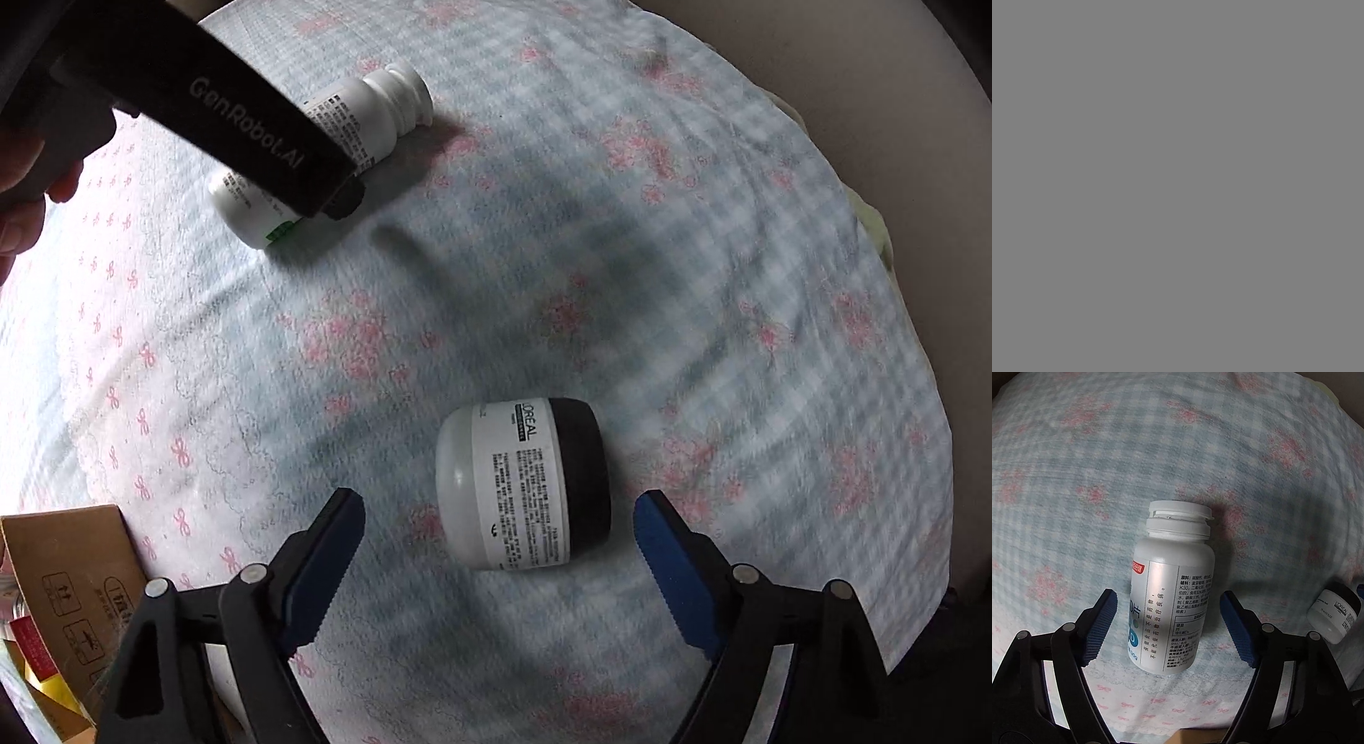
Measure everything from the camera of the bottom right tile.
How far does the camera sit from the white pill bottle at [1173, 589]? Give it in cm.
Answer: 8.5
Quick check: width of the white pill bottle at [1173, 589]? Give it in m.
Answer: 0.044
